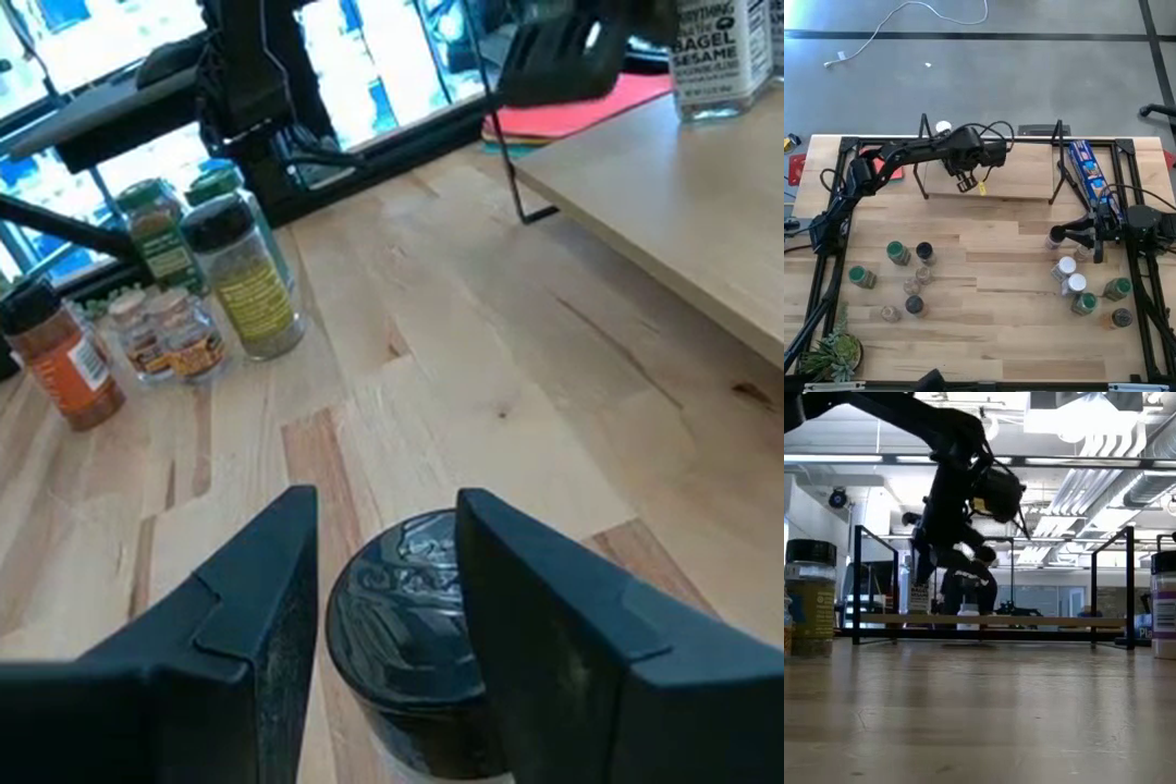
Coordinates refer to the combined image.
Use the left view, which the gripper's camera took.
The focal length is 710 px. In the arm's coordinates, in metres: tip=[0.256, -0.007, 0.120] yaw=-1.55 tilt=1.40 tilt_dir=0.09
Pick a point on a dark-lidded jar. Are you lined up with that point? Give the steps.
Dark-lidded jar: at (410, 610)
Spot straight below the gripper: (438, 621)
Gap right in the picture ≈ -0.004 m
Gap up in the picture ≈ 0.004 m
Picture right, in the arm's axes = (cos(yaw), sin(yaw)) = (cos(-1.55), sin(-1.55)) = (0.021, -1.000)
Picture up, in the arm's axes = (-sin(yaw), cos(yaw)) = (1.000, 0.021)
Move = gap right × picture right + gap up × picture up = -0.004 × (0.021, -1.000) + 0.004 × (1.000, 0.021) = (0.004, 0.004) m
New position = tip + move = (0.256, -0.007) + (0.004, 0.004) = (0.260, -0.003) m
Distance to move = √(0.004² + 0.004²) = 0.006 m
Lined up (within 0.02 m)? 0.006 < 0.02, so yes
